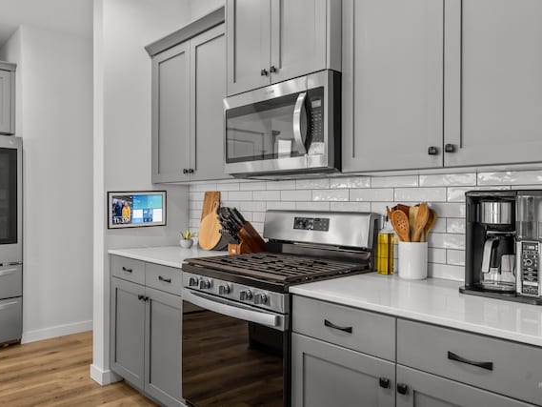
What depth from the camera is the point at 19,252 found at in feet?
13.1

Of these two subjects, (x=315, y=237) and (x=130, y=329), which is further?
(x=130, y=329)

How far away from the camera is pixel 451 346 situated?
1.35 metres

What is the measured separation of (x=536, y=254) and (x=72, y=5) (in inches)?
144

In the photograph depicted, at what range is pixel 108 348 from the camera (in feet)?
10.5

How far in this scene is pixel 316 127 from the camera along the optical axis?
212cm

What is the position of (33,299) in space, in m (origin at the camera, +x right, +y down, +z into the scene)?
(-2.05, 0.83, 4.10)

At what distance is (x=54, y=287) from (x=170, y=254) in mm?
1823

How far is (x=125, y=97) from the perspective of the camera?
10.8 feet

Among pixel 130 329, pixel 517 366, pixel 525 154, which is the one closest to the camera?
pixel 517 366

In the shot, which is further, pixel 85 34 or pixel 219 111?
pixel 85 34

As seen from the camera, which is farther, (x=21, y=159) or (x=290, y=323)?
(x=21, y=159)

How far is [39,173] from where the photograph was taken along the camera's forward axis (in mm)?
4135

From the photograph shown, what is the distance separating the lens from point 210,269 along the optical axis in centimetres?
225

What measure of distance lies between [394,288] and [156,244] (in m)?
2.08

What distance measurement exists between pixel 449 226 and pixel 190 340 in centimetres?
137

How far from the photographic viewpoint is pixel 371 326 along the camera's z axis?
1550 mm

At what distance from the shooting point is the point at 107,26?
321 cm

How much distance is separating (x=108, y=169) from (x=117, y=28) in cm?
97

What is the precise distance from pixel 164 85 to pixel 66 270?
2052mm

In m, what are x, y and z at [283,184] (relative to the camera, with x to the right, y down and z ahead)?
(0.08, -0.12, 2.86)

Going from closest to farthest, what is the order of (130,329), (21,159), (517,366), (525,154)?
(517,366) < (525,154) < (130,329) < (21,159)

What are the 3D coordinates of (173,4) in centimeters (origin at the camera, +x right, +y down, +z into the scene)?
(-73, -149, 353)
